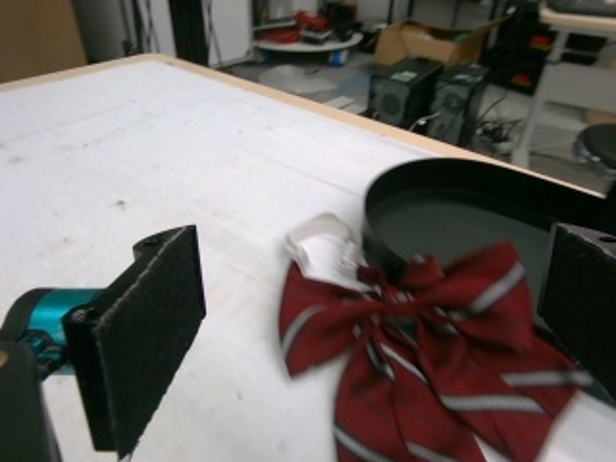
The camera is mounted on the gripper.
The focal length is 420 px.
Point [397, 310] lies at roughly 0.210m from the camera.
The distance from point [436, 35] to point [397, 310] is 2.759m.
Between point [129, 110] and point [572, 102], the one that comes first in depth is point [129, 110].
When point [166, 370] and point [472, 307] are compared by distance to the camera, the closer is point [166, 370].
